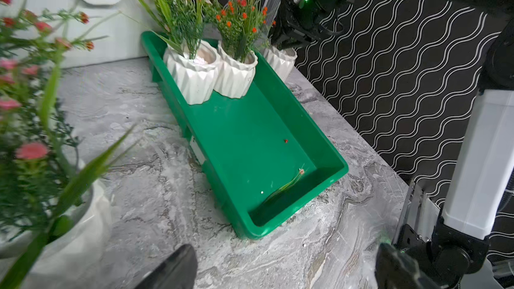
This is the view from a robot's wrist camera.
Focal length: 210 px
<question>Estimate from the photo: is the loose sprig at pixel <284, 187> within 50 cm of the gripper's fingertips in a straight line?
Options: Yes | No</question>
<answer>Yes</answer>
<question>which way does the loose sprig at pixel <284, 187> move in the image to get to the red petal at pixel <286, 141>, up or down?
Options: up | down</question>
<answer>up</answer>
